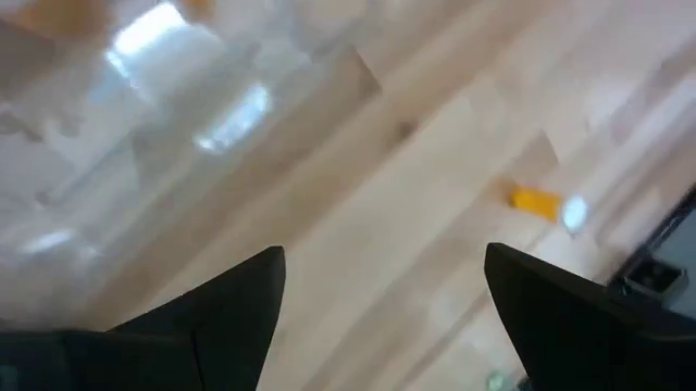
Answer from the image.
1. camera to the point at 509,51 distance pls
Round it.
The camera is 30 centimetres from the point at 509,51.
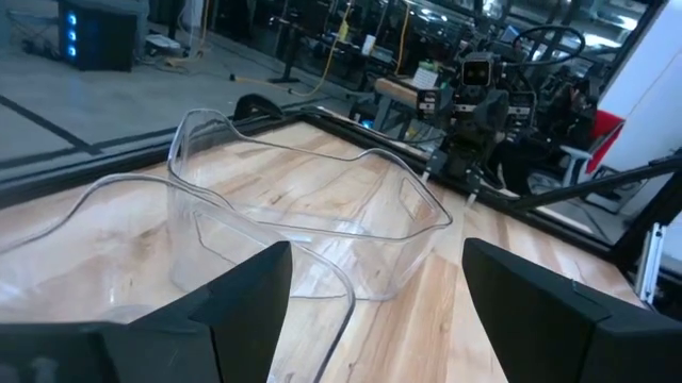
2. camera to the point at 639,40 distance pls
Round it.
The camera is 300 centimetres from the point at 639,40.
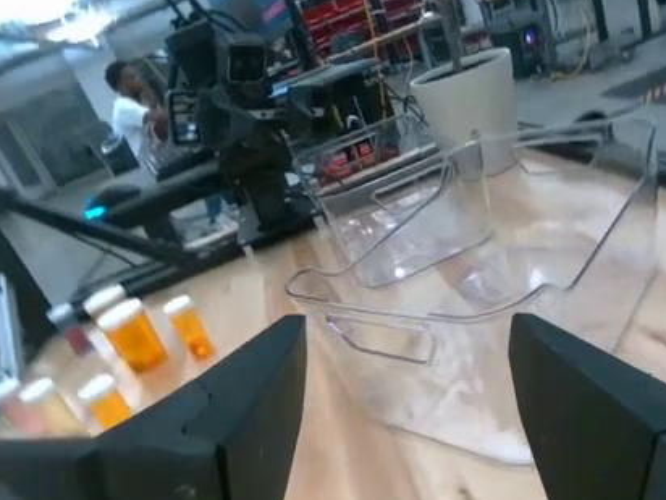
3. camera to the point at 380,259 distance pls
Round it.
The camera is 53 centimetres from the point at 380,259.
